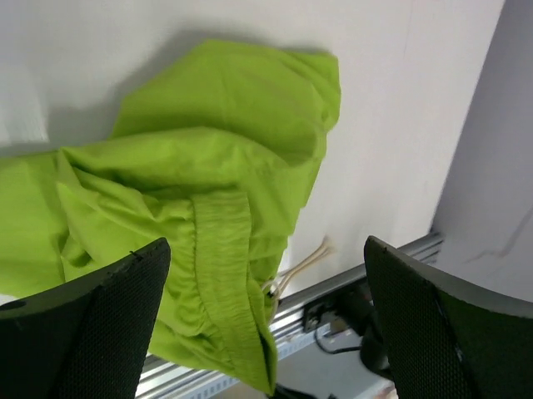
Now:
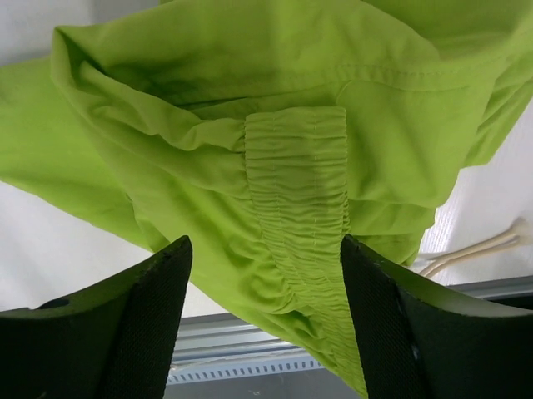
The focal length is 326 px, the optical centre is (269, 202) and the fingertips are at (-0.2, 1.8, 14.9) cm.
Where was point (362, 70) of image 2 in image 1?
[252, 170]
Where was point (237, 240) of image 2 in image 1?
[174, 278]
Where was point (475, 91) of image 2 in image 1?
[303, 177]
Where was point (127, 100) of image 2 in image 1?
[120, 193]
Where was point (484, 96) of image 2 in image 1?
[306, 178]
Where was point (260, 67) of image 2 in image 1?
[196, 170]
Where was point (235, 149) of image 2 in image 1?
[188, 218]
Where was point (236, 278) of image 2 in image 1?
[173, 307]
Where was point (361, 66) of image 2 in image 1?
[251, 168]
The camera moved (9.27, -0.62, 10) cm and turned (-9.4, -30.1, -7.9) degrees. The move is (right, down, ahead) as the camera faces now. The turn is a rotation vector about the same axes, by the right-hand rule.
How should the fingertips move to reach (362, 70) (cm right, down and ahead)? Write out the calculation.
Match in image 1: (252, 170)
Lens distortion: small
With the camera's turn undone = (252, 170) rotated by (9.4, 30.1, 7.9) degrees = (448, 117)
Disparity in x = 448 - 362 = 86 px
Pixels from centre = 448 - 269 = 179 px
Depth = (focal length * move right - pixels from centre * move ahead) / disparity = (326 * 9.27 - 179 * 10) / 86 = (3022.02 - 1790) / 86 = 1232.02 / 86 = 14.3 cm
Right of the camera = (x - centre x) * depth / focal length = (362 - 269) * 14.3 / 326 = 4.1 cm
Down from the camera = (y - centre y) * depth / focal length = (70 - 202) * 14.3 / 326 = -5.8 cm
Offset = (right, down, depth) - fingertips = (4.1, -5.8, 14.3) - (-0.2, 1.8, 14.9) = (4.3, -7.6, -0.6) cm
Between the fingers? no
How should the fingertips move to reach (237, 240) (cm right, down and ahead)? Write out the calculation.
Match in image 1: (174, 278)
Lens distortion: small
With the camera's turn undone = (174, 278) rotated by (9.4, 30.1, 7.9) degrees = (344, 220)
Disparity in x = 344 - 237 = 107 px
Pixels from centre = 344 - 269 = 75 px
Depth = (focal length * move right - pixels from centre * move ahead) / disparity = (326 * 9.27 - 75 * 10) / 107 = (3022.02 - 750) / 107 = 2272.02 / 107 = 21.2 cm
Right of the camera = (x - centre x) * depth / focal length = (237 - 269) * 21.2 / 326 = -2.1 cm
Down from the camera = (y - centre y) * depth / focal length = (240 - 202) * 21.2 / 326 = 2.5 cm
Offset = (right, down, depth) - fingertips = (-2.1, 2.5, 21.2) - (-0.2, 1.8, 14.9) = (-1.9, 0.7, 6.3) cm
Between the fingers? no
